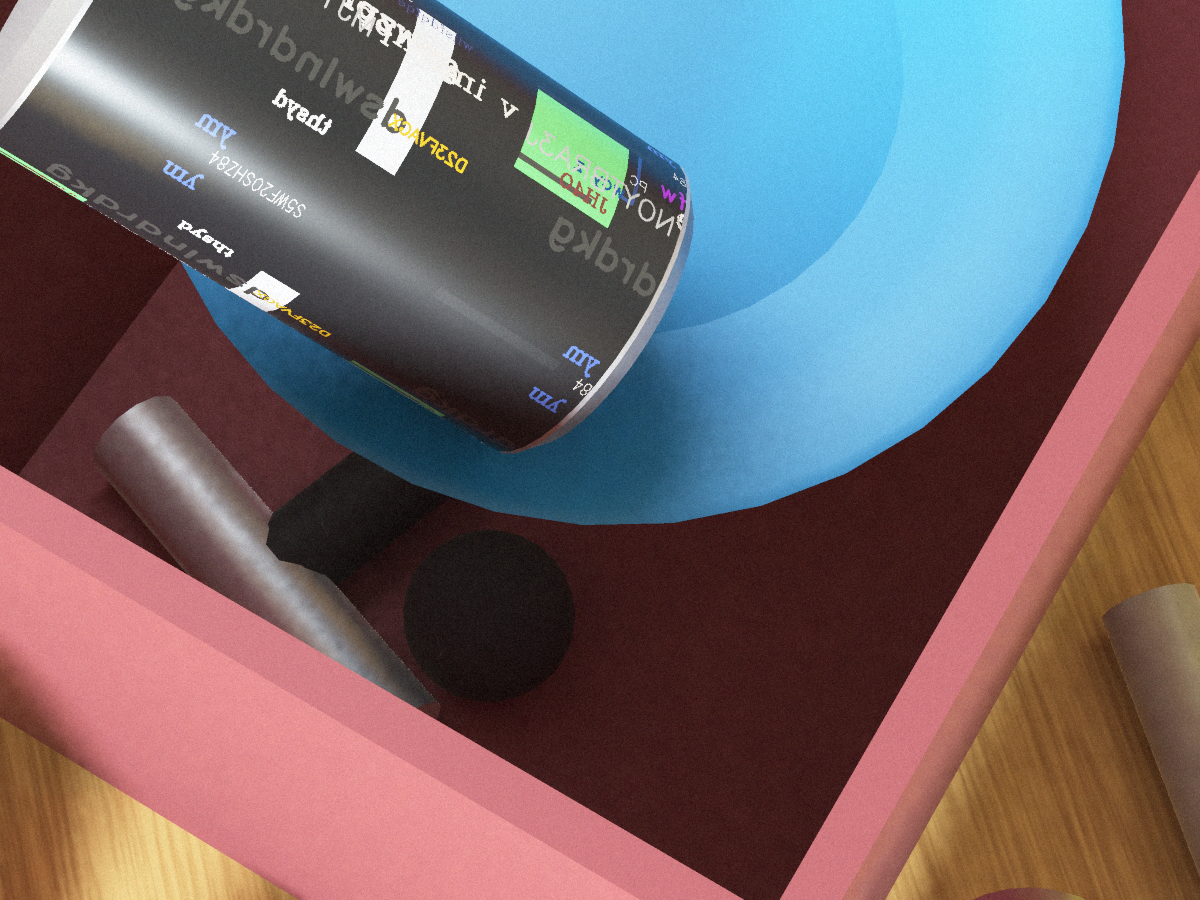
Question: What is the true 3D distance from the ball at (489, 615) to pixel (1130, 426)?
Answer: 16.3 centimetres

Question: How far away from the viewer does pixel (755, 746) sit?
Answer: 61.2 centimetres

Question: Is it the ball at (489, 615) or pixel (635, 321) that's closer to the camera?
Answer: pixel (635, 321)

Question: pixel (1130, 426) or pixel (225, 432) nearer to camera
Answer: pixel (1130, 426)

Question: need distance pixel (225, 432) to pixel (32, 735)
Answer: 9.5 centimetres

